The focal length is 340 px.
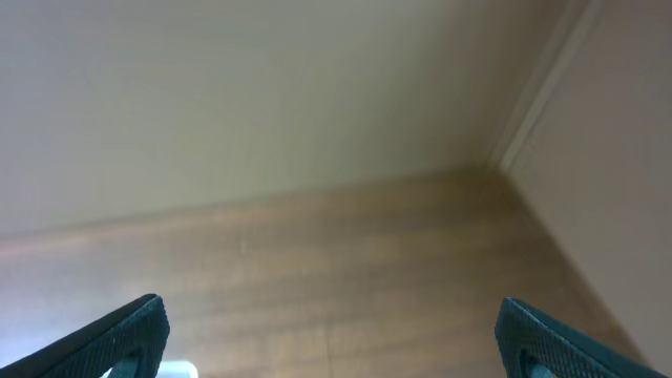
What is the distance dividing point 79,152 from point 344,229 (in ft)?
1.602

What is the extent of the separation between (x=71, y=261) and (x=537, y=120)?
96.2 cm

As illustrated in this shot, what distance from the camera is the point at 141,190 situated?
65.2 cm

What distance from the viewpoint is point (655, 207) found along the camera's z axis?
0.494 meters

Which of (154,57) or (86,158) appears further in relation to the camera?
(86,158)

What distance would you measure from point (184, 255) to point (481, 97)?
25.66 inches

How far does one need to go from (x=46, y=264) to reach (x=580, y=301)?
38.97 inches

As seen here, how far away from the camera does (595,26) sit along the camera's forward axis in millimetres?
541

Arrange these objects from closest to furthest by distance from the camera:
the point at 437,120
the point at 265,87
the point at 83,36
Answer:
the point at 83,36
the point at 265,87
the point at 437,120

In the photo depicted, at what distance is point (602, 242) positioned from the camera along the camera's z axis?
58.5 cm

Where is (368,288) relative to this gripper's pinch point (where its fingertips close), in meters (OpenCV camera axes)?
(0.064, 0.147, 0.521)

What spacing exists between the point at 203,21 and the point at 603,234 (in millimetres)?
717

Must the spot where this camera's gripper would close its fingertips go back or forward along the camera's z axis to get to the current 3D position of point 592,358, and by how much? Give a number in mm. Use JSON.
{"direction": "back", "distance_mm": 33}

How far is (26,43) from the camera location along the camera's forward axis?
0.425m

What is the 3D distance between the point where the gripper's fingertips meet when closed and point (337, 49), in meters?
0.489

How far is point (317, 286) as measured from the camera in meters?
0.619

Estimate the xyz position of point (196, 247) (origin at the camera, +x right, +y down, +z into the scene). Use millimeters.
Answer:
(-269, 118, 672)

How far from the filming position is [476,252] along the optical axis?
66.6 cm

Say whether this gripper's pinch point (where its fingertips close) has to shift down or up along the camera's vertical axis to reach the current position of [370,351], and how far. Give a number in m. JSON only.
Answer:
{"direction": "down", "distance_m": 0.227}

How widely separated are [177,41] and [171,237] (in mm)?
392

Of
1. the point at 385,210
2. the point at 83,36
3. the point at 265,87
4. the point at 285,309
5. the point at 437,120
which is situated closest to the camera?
the point at 83,36

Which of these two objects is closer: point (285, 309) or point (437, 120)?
point (285, 309)

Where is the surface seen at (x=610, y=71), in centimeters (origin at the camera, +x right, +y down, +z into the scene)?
(43.5, -18.2, 52.8)

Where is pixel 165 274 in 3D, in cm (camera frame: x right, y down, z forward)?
(-31.3, 16.2, 63.2)

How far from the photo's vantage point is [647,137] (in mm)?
491

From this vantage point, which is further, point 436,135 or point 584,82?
point 436,135

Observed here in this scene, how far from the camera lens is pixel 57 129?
0.520m
